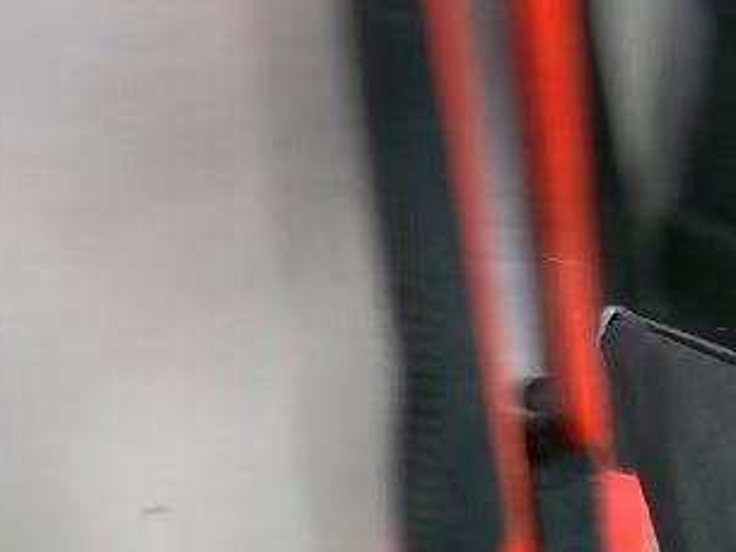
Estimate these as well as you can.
What's the distance from my viewpoint to the knife at (491, 263) (m)? Tell me briefly. Looks like 0.122 m.
What's the distance from my viewpoint to point (720, 6) (m)? Tell me briefly. Looks like 0.119 m.
What's the distance from my viewpoint to point (80, 215) (m)? Tell me briefly. Looks like 0.107 m.
What's the distance from my viewpoint to point (715, 365) (m)? Tell me briefly. Looks like 0.088 m.
What's the distance from my viewpoint to point (693, 160) (m)? Tell me briefly. Looks like 0.126 m.
What's the distance from my viewpoint to point (640, 384) (m)? Tell me briefly. Looks like 0.100 m.
Can you tell how far point (597, 237) is from the camera (m)? Tell me briefly. Somewhere near 0.127 m.
So is point (645, 198) further from the camera than 0.069 m, would you say? Yes
